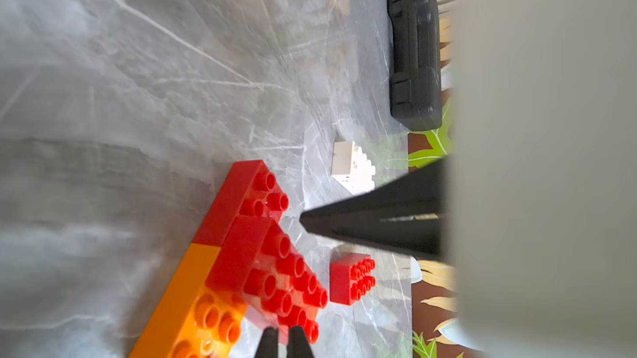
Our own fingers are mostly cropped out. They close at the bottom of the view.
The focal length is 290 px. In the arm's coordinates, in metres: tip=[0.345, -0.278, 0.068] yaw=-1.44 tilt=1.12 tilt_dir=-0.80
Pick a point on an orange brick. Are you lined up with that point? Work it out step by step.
Orange brick: pixel (189, 337)
Spot straight below the gripper: (205, 325)
Offset right in the picture ~ -0.005 m
Offset up in the picture ~ -0.003 m
Picture right, in the arm's axes = (cos(yaw), sin(yaw)) = (cos(-1.44), sin(-1.44)) = (0.130, -0.991)
Picture up, in the arm's axes = (-sin(yaw), cos(yaw)) = (0.991, 0.130)
Move = offset right * picture right + offset up * picture up = -0.005 * (0.130, -0.991) + (-0.003) * (0.991, 0.130) = (-0.004, 0.005) m
Target = tip + move = (0.345, -0.278) + (-0.004, 0.005) = (0.341, -0.273) m
Length of the move = sqrt((-0.004)**2 + 0.005**2) = 0.006 m
Lined up (within 0.02 m)? 0.006 < 0.02, so yes
